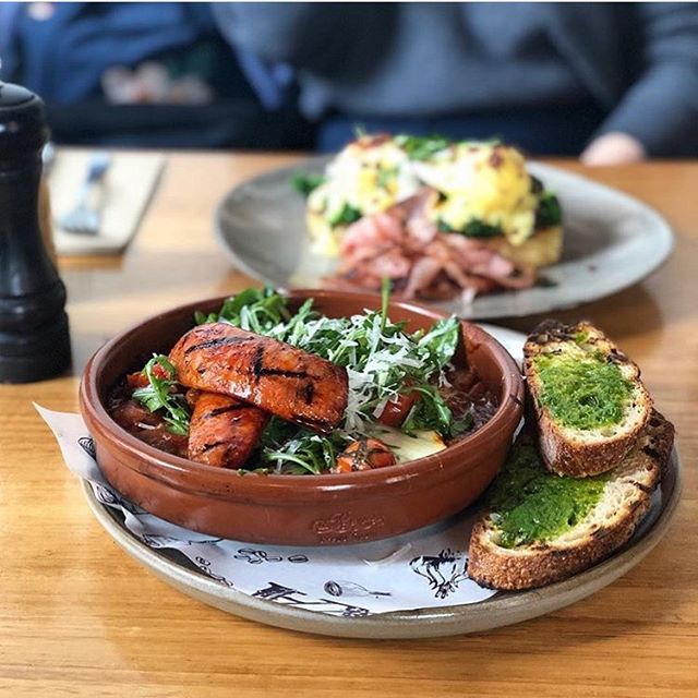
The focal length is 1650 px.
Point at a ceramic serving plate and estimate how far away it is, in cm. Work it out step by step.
Position in the image: (419, 617)
Edges: (127, 552), (663, 534)
Span in pixels = √((663 − 127)² + (552 − 534)²) = 536 px
Real span ≈ 23.4 cm
Depth = focal length × real span / span in pixels = 1650 × 23.4 / 536 = 72.0 cm
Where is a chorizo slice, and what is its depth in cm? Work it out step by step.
Position in the image: (263, 375)
Edges: (176, 345), (346, 404)
Span in pixels = √((346 − 176)² + (404 − 345)²) = 180 px
Real span ≈ 8.2 cm
Depth = focal length × real span / span in pixels = 1650 × 8.2 / 180 = 75.2 cm
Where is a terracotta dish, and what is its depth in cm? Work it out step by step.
Position in the image: (299, 493)
Edges: (96, 447), (505, 454)
Span in pixels = √((505 − 96)² + (454 − 447)²) = 409 px
Real span ≈ 18.2 cm
Depth = focal length × real span / span in pixels = 1650 × 18.2 / 409 = 73.4 cm
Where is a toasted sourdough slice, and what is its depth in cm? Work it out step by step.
Position in the image: (581, 533)
Edges: (472, 577), (673, 440)
Span in pixels = √((673 − 472)² + (577 − 440)²) = 243 px
Real span ≈ 10.8 cm
Depth = focal length × real span / span in pixels = 1650 × 10.8 / 243 = 73.3 cm
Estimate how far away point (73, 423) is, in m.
0.82
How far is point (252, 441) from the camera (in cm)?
74.1
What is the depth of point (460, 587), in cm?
73.0
